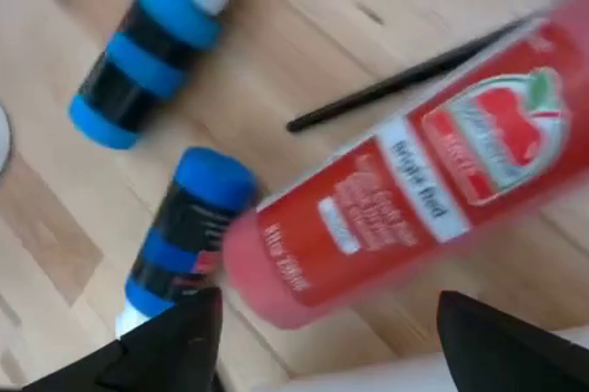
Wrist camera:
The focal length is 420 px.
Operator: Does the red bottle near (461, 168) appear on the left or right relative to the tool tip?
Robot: Pretty sure it's right.
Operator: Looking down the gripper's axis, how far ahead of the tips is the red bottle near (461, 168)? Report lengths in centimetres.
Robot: Roughly 2 centimetres ahead of the tips.
